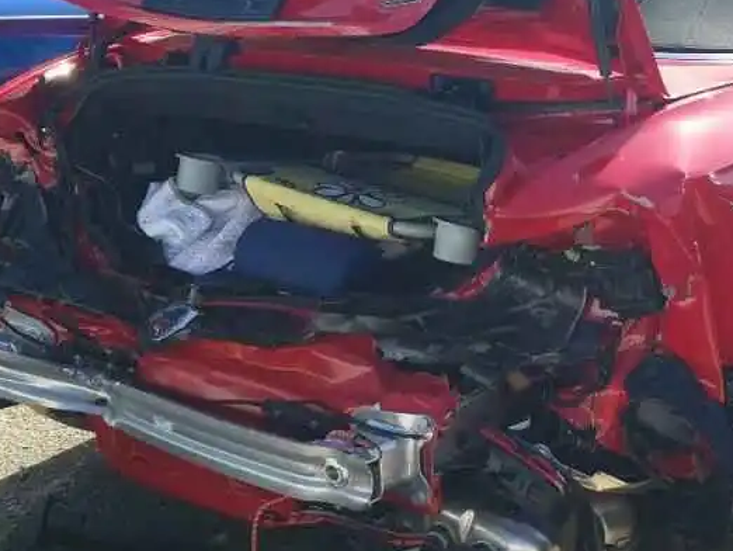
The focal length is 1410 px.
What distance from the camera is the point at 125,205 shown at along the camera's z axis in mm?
3253

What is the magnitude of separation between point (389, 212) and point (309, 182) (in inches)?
10.9

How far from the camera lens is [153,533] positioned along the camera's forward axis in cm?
347

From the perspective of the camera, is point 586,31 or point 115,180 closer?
point 586,31

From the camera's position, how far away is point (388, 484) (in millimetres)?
2374

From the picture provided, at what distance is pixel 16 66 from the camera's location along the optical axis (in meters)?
4.64

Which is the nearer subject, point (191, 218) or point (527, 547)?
point (527, 547)

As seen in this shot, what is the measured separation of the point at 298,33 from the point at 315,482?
819 millimetres

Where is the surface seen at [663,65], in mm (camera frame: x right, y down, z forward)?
(613, -433, 2857)

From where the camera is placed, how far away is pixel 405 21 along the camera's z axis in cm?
247

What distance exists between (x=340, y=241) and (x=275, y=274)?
15 cm

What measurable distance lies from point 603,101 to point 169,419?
100 centimetres

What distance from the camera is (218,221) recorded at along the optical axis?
9.98ft

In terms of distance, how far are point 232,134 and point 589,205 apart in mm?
1179

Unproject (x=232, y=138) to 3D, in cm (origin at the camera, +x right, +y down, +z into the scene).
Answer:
(-31, -32, 329)

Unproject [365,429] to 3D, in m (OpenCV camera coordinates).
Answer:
(0.00, 0.26, 2.43)

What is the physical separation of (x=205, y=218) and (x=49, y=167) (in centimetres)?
41

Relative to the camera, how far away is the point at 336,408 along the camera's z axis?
253 cm

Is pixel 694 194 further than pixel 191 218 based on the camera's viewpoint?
No

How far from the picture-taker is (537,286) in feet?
8.14

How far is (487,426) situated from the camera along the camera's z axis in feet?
8.12
